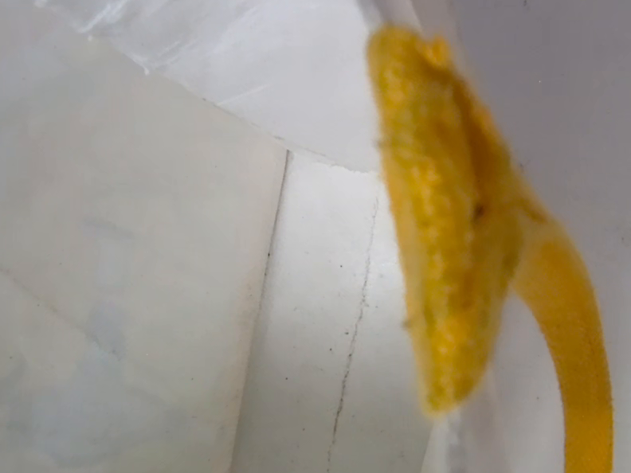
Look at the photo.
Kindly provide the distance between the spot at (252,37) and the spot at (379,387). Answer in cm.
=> ~17.5 centimeters.
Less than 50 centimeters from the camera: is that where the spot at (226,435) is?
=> Yes.
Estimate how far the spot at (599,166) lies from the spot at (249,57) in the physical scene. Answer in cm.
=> ~19.2 centimeters.
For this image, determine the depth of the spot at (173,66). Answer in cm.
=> ~19.9 centimeters.
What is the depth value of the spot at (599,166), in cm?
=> ~26.9 centimeters.
